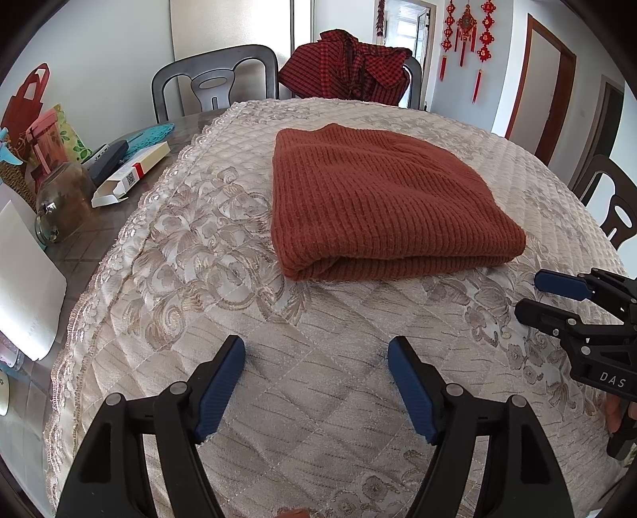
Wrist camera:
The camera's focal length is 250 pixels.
Estimate the camera's range to the quilted tabletop at (318, 398).
(a) 2.1 cm
(b) 6.3 cm
(c) 11.0 cm
(d) 3.6 cm
Answer:
c
Could you tell me how far apart the red plaid garment at (350, 67) and the sweater at (382, 207) really are?
(a) 79.8 cm
(b) 290.5 cm
(c) 152.3 cm
Answer:
a
Depth estimate for the red plaid garment at (350, 67), please.
(a) 97.2 cm
(b) 36.1 cm
(c) 59.3 cm
Answer:
c
does the sweater at (382, 207) exceed 30 cm in distance from the camera
(a) No
(b) Yes
Answer:
a
What's the distance from my viewpoint to point (258, 422)?
(a) 16.3 cm
(b) 10.1 cm
(c) 6.2 cm
Answer:
b
Tell which is farther away: point (441, 158) or point (216, 301).
(a) point (216, 301)
(b) point (441, 158)
Answer:
b
From point (258, 422), how far is the quilted tabletop at (318, 398)?
(a) 3.2 cm
(b) 5.1 cm
Answer:
a
